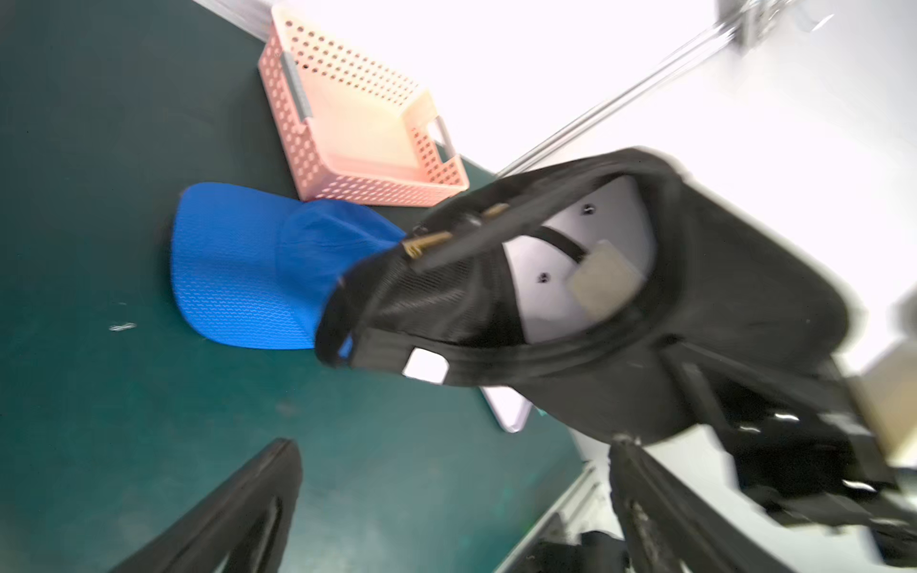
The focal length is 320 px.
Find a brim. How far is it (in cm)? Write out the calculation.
Position in the image: (230, 299)
Edge pixels: (242, 187), (242, 346)
Size in the image = 346 - 187 = 159 px
Physical size ≈ 15.3 cm
Depth = focal length × physical size / size in the image = 320 × 15.3 / 159 = 30.8 cm
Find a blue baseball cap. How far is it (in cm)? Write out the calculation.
Position in the image: (265, 251)
Edge pixels: (271, 348), (293, 199)
Size in the image = √((293 - 271)² + (348 - 199)²) = 151 px
Physical size ≈ 15.9 cm
Depth = focal length × physical size / size in the image = 320 × 15.9 / 151 = 33.7 cm
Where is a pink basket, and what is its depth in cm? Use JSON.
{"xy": [355, 114], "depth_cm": 52.4}
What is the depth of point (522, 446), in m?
0.58
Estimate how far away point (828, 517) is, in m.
0.17
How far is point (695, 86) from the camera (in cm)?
67.3
